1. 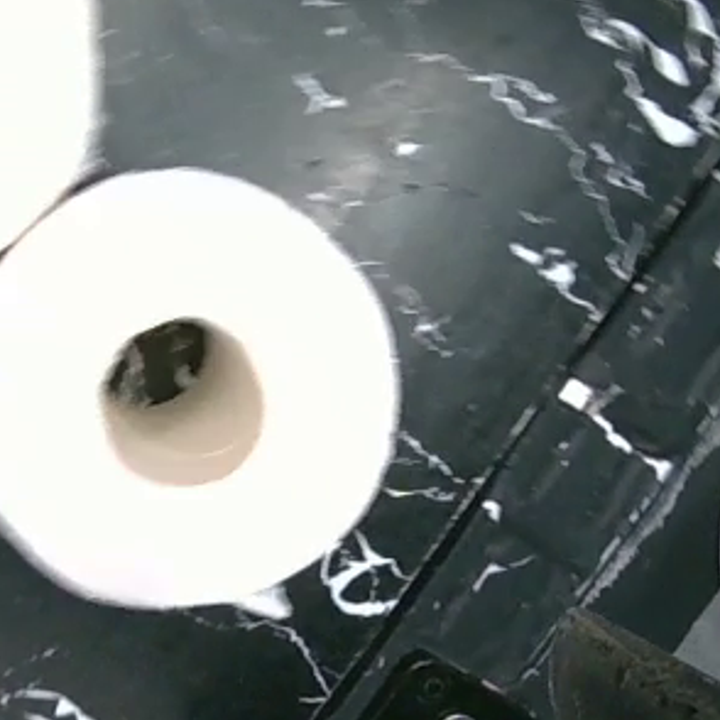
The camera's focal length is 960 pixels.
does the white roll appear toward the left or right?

Left.

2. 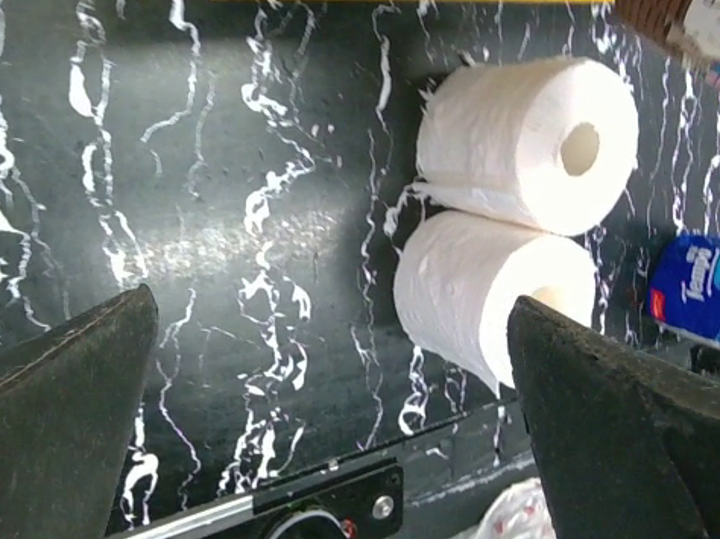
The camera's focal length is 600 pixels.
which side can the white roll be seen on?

Right.

